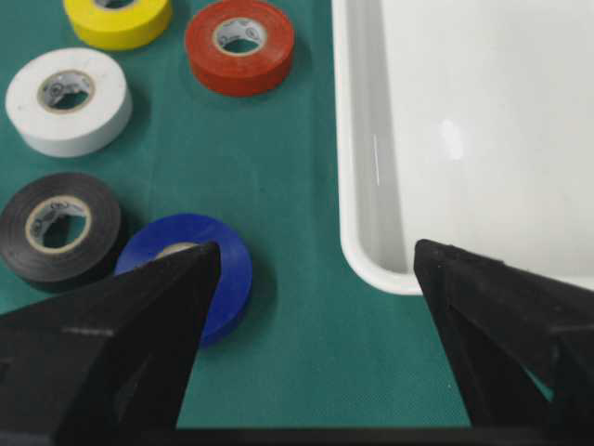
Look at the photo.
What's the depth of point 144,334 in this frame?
10.2 cm.
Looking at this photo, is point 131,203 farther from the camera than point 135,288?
Yep.
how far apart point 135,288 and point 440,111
33.0 cm.
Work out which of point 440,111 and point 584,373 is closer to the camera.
Point 584,373.
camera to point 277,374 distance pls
32.3 cm.
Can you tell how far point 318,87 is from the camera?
41.5 cm.
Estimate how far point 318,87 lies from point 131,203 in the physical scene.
14.9 cm.
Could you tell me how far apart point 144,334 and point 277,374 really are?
23.0 cm.
